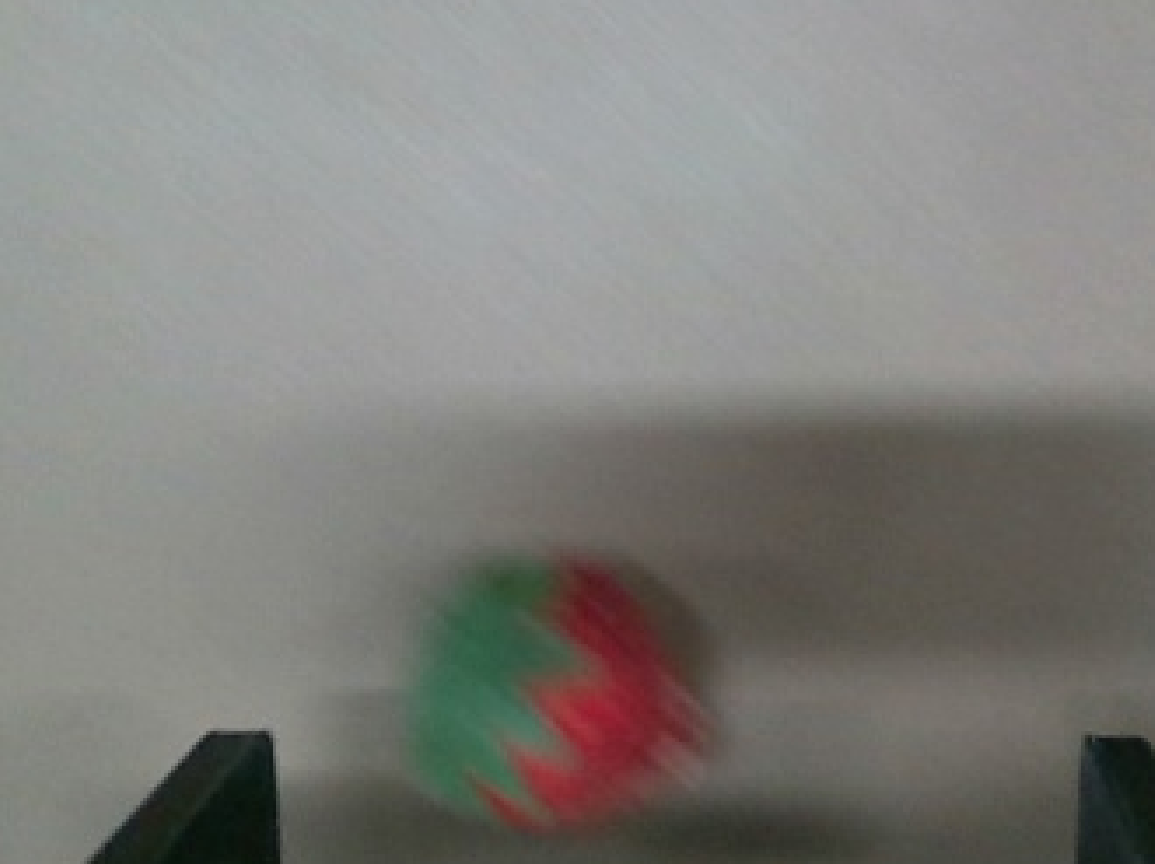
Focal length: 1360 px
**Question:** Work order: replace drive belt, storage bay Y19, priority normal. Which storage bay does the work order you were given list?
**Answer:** Bay Y19

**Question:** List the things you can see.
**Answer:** I can see one rounded colourful object, two dark gripper tips and a pale grey surface with shadows.

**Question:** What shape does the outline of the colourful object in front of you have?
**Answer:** Roughly round

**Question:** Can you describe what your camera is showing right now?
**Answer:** A blurry object with green and red parts meeting in a zigzag sits against a plain greyish background, with dark gripper tips at the lower left and right corners.

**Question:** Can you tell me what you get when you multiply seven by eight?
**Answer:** Seven multiplied by eight is fifty-six.

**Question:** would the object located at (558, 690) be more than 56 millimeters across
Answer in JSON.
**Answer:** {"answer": false}

